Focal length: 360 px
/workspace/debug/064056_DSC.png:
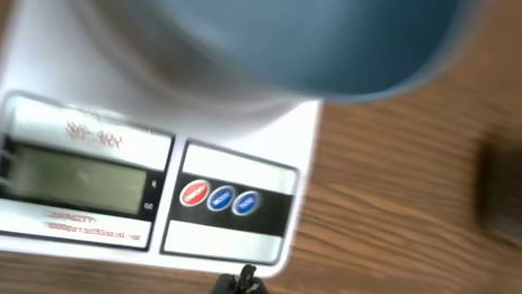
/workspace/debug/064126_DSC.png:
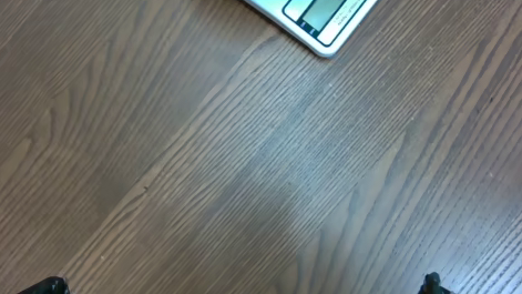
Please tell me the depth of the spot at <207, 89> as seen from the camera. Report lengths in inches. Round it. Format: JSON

{"estimate_in": 14}

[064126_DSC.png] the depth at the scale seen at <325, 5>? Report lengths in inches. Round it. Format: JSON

{"estimate_in": 13}

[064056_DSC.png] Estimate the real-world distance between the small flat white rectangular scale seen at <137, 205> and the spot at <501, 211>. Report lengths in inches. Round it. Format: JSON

{"estimate_in": 11}

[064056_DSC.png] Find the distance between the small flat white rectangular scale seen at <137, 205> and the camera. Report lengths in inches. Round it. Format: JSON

{"estimate_in": 6}

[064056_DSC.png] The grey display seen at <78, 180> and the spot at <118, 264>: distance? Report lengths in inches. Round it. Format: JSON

{"estimate_in": 2}

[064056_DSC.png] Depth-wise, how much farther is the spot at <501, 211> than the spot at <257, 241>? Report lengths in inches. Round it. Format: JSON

{"estimate_in": 4}

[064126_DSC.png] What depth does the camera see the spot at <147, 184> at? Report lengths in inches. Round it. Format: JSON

{"estimate_in": 14}

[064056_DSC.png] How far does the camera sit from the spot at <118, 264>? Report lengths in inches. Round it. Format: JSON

{"estimate_in": 7}

